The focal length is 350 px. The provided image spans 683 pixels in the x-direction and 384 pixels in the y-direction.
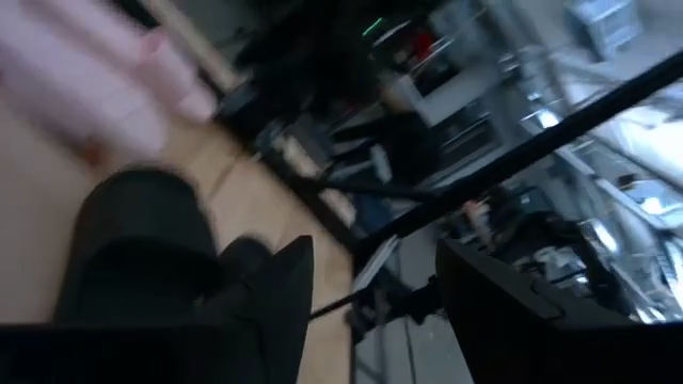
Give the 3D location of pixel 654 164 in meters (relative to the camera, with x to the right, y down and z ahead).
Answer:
(3.327, -0.327, 3.655)

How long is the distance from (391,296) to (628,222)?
4699 mm

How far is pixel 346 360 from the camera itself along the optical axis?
0.551m

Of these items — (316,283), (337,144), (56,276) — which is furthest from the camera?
(337,144)

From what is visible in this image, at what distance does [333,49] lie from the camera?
0.304m

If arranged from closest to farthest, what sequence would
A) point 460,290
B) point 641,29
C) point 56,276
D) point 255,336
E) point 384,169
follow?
point 255,336 < point 460,290 < point 56,276 < point 384,169 < point 641,29

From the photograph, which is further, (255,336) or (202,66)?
(202,66)

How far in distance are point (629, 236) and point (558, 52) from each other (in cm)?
237.6

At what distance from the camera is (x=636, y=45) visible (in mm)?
3130

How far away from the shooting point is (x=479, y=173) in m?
0.655

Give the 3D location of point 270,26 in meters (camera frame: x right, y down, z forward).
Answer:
(-0.073, -0.168, 0.341)

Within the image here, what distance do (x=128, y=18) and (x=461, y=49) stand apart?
15.628 ft

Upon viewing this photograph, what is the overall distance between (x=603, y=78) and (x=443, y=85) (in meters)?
1.838

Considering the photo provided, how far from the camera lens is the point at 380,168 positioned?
201.3 cm

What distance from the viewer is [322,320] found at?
56.0 cm

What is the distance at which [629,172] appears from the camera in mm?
4104

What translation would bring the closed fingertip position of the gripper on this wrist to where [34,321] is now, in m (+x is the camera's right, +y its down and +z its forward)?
(-0.209, 0.062, 0.110)

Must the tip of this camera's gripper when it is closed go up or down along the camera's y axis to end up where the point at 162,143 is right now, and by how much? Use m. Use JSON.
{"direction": "up", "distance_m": 0.076}

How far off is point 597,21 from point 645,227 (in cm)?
249.3

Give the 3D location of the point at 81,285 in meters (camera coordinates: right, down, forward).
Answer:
(-0.173, 0.060, 0.226)

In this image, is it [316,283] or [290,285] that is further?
[316,283]

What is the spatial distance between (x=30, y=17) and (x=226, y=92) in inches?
13.84

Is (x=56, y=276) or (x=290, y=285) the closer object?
(x=290, y=285)

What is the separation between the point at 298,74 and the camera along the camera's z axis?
0.329 m

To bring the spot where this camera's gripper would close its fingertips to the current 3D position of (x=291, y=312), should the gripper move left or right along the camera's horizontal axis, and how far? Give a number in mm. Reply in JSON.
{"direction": "left", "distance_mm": 22}

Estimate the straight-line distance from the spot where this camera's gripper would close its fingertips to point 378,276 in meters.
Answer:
0.706

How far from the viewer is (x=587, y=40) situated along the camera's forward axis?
3.369 m
